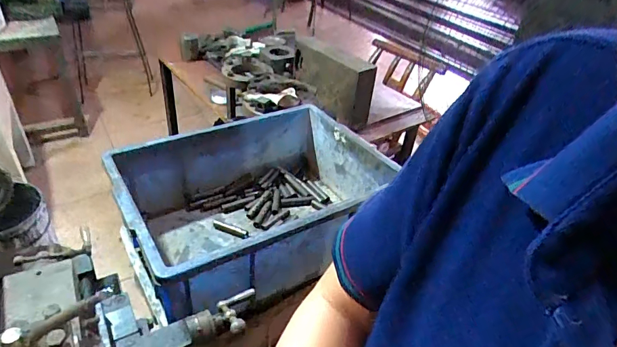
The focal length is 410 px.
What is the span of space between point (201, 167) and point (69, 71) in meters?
1.660

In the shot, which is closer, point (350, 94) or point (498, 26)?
point (350, 94)

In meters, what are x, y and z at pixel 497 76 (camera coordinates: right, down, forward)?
(0.106, -0.054, 0.228)

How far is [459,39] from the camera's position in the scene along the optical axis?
2225mm

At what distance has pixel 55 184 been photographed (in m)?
1.707

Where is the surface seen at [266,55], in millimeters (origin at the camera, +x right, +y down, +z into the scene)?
(-152, -429, 1485)

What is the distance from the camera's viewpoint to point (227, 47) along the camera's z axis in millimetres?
1570

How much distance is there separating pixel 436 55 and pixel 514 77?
201.4 cm

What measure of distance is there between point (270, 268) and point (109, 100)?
2.087 metres

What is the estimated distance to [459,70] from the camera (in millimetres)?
2169

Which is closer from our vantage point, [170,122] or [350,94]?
[350,94]

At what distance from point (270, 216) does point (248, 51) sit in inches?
42.44

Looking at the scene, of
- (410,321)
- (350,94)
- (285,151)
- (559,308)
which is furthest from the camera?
(350,94)

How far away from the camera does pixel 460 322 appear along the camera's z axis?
0.216m

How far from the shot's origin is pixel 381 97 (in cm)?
146.8

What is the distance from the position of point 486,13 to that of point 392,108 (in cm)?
128.4

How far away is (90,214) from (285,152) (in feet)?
3.959

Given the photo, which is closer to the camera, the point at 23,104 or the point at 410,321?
the point at 410,321

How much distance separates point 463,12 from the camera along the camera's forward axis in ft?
7.335

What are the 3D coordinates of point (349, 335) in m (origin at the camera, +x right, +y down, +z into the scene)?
(0.034, 0.133, 0.335)

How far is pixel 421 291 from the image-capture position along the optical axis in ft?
0.813

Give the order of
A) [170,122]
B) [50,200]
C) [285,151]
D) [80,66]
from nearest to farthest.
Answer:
[285,151]
[50,200]
[170,122]
[80,66]

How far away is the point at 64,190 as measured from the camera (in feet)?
5.653
